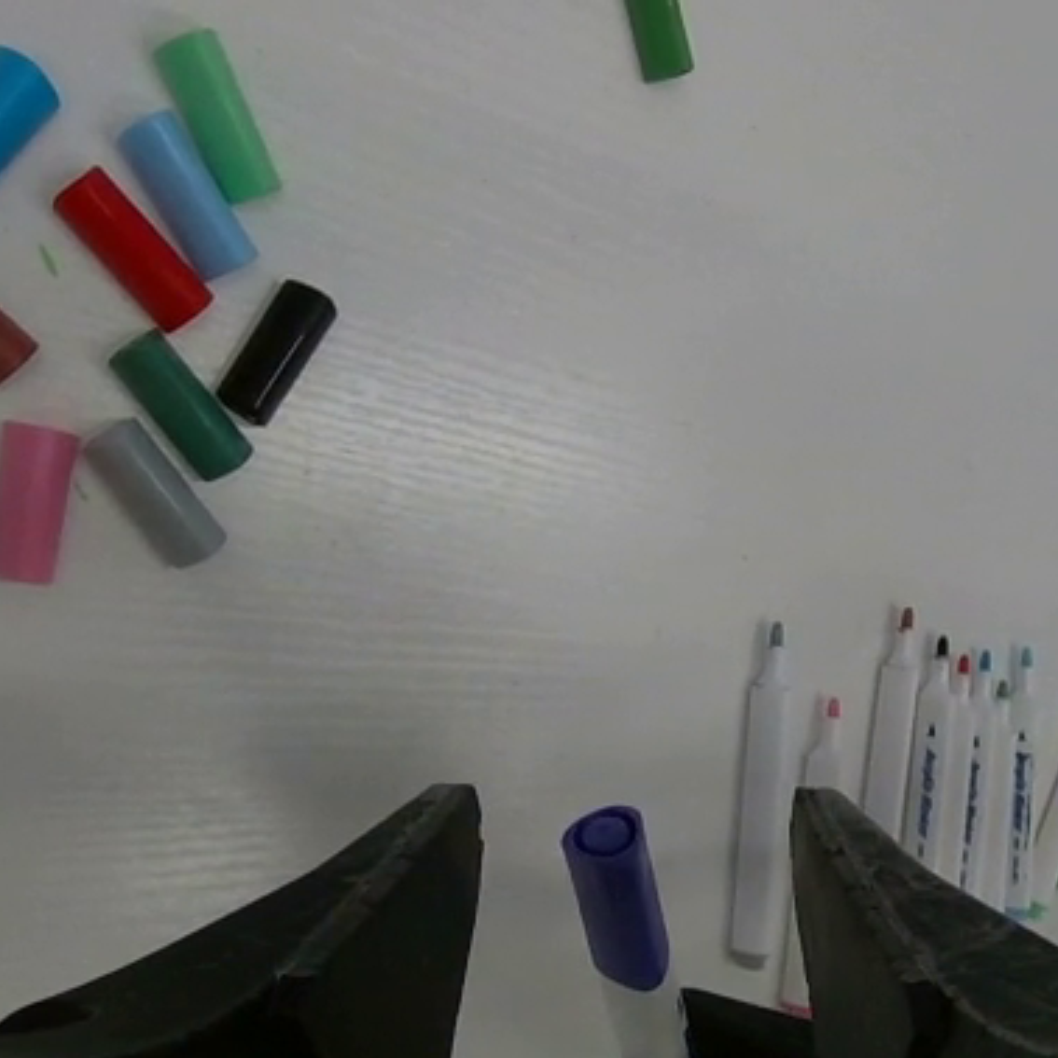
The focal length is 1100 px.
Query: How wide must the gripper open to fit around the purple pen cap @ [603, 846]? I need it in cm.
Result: About 1.1 centimetres.
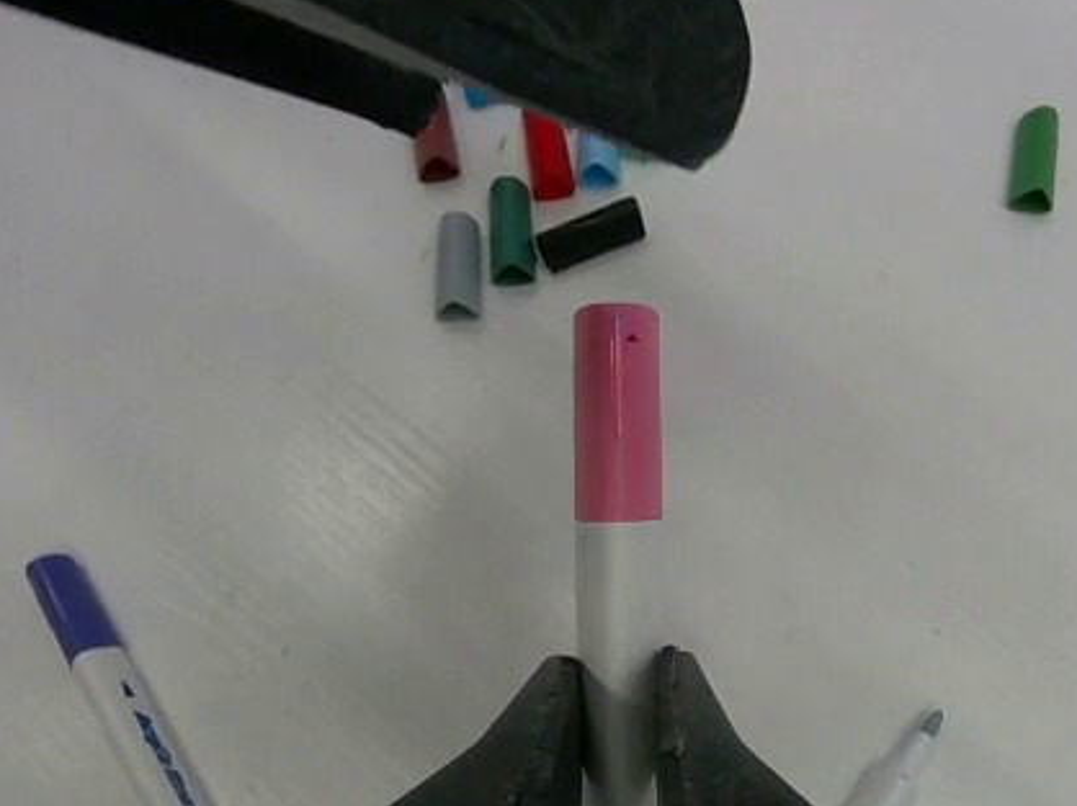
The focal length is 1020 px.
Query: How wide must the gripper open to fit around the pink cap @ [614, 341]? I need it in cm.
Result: About 1.1 centimetres.
